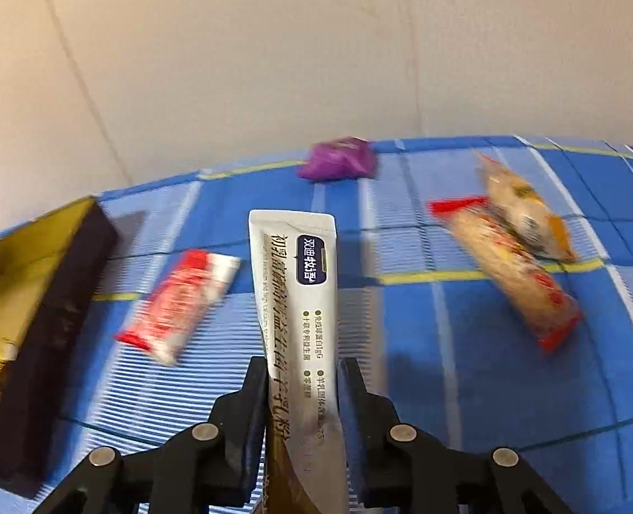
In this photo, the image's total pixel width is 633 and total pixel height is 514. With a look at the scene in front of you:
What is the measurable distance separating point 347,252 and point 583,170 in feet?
0.87

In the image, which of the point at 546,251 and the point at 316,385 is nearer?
the point at 316,385

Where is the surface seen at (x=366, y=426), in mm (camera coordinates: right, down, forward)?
(13, 43, 79)

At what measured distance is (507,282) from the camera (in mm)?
168

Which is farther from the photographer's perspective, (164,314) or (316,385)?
(164,314)

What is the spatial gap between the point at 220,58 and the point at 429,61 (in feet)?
0.76

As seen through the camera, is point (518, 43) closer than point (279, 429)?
No

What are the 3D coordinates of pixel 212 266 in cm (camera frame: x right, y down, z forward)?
(-7.5, 0.6, 24.0)

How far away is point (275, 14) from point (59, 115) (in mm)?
331

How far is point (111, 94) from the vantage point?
0.35 metres

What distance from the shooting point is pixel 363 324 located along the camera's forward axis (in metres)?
0.19

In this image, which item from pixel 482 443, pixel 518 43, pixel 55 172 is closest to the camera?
pixel 482 443

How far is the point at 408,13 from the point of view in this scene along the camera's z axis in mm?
285

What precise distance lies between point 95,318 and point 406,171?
30.1 centimetres

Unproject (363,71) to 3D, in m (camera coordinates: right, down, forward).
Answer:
(0.054, -0.205, 0.337)

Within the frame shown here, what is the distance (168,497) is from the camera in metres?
0.05

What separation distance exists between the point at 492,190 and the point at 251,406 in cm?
19.6

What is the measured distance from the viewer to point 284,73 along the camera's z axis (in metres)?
0.34

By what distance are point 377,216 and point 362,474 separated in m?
0.21

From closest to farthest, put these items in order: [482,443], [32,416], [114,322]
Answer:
[482,443]
[32,416]
[114,322]

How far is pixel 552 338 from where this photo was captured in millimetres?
146

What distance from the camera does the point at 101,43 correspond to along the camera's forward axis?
0.30 metres

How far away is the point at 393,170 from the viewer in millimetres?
302
